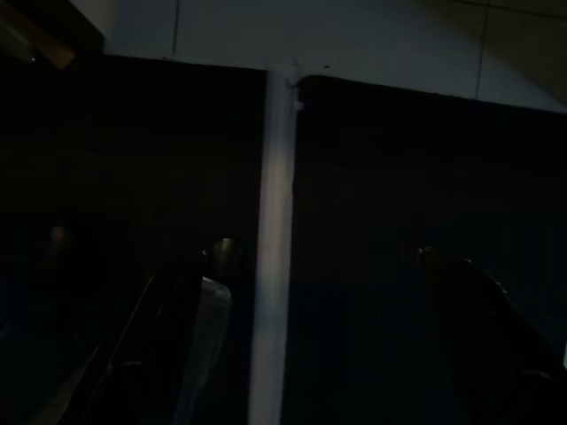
How far from the pale vertical strip at (273, 238) is the spot at (314, 214)?
3.5 in

How far from the spot at (234, 235) is the spot at (311, 172)?
7.4 in

How far from the spot at (318, 243) is the spot at (101, 27)?
22.2 in

How far from the spot at (283, 352) is the spot at (228, 216)?
11.2 in

Depth of the spot at (283, 352) from the viewer?
27.3 in

Report the depth value at the spot at (311, 172).
26.9 in

please estimate depth for the spot at (101, 27)
25.8 in

